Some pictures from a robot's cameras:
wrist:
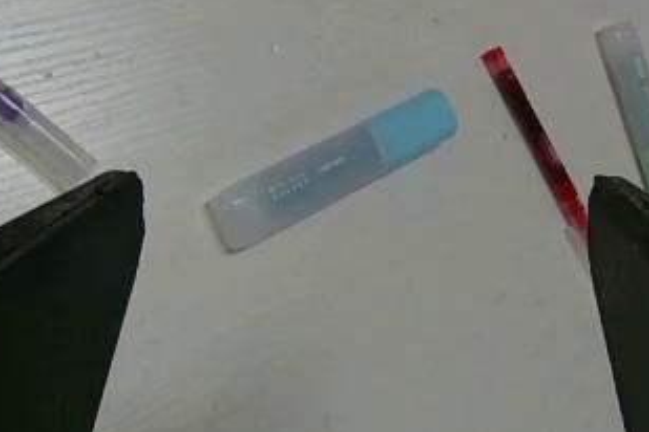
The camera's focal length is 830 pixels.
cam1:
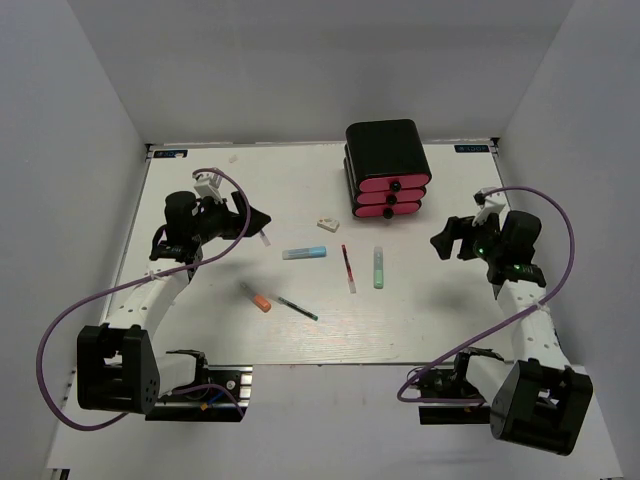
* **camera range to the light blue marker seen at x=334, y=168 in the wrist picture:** 34 centimeters.
